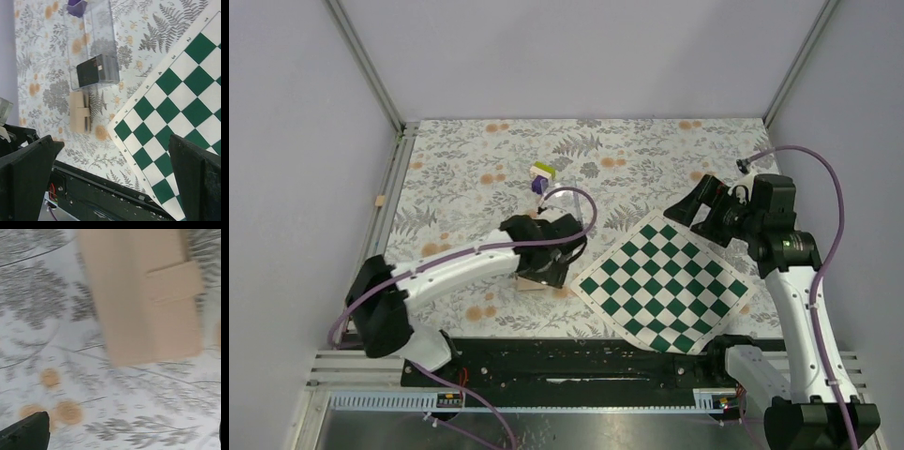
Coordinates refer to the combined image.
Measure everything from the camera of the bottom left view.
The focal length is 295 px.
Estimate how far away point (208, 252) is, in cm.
20.3
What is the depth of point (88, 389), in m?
0.275
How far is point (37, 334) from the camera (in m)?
0.263
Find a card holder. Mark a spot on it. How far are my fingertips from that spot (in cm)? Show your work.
Where the fingertips would meet: at (131, 418), depth ~ 14.9 cm
Card holder: at (143, 282), depth ~ 20.1 cm
Ahead = object depth - fingertip depth = 20.1 - 14.9 = 5.2 cm
Right of the fingertips ~ 0.7 cm
Down from the fingertips ~ -8.6 cm
Straight-line distance = sqrt(ahead**2 + right**2 + down**2) = sqrt(5.2**2 + 0.7**2 + (-8.6)**2) = 10.1 cm
